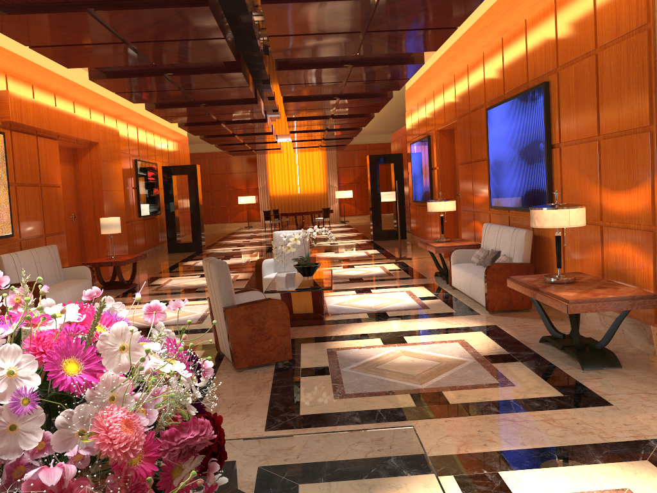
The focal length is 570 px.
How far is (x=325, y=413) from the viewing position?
12.8 feet

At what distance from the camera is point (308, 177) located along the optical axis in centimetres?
2784

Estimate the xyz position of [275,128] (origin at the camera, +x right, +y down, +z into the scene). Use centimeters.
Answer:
(-212, -382, 2272)

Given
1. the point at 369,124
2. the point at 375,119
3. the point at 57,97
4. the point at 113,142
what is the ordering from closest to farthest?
the point at 57,97 < the point at 113,142 < the point at 375,119 < the point at 369,124

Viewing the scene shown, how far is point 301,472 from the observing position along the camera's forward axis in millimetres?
1562

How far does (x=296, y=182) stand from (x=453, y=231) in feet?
54.8

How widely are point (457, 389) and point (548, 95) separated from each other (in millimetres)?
3669

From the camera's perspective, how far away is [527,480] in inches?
113

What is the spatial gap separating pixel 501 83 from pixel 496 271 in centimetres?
280

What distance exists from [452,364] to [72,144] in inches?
334

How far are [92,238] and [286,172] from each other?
16851 millimetres

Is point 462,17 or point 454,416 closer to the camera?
point 454,416

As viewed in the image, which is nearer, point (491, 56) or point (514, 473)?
point (514, 473)

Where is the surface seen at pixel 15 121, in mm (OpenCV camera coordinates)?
(-4407, -1444, 7994)

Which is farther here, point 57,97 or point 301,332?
point 57,97

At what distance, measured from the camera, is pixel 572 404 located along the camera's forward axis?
12.5 ft

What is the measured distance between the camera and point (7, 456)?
786mm

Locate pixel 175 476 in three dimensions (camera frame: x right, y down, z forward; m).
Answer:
(-0.27, 0.44, 1.00)

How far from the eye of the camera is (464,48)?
30.9ft

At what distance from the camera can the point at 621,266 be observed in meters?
5.05

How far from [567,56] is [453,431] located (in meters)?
4.13

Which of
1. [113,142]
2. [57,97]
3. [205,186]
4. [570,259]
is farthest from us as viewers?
[205,186]

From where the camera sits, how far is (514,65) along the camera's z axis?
284 inches
